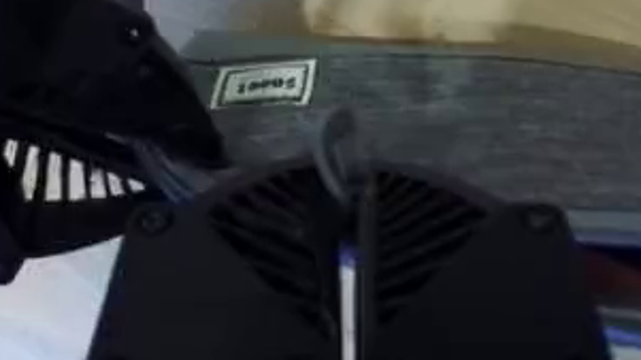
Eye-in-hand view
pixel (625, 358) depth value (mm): 324
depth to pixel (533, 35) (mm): 292
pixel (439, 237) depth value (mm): 147
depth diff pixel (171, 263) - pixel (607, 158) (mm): -91
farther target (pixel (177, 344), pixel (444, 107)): pixel (444, 107)
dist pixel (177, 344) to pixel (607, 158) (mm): 155
